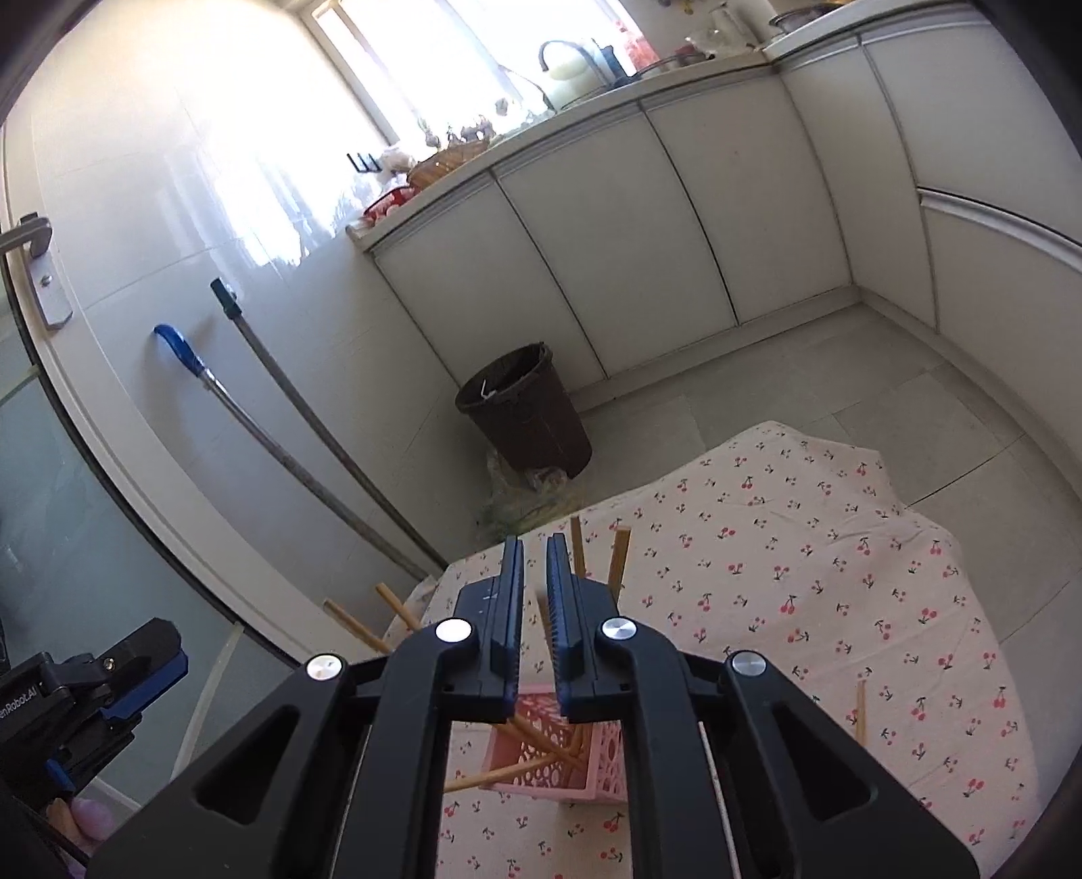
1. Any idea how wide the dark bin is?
Approximately 215 mm.
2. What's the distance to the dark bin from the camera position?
Approximately 904 mm.
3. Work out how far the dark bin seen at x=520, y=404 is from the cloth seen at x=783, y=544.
Approximately 664 mm.
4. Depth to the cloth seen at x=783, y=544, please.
Approximately 317 mm.
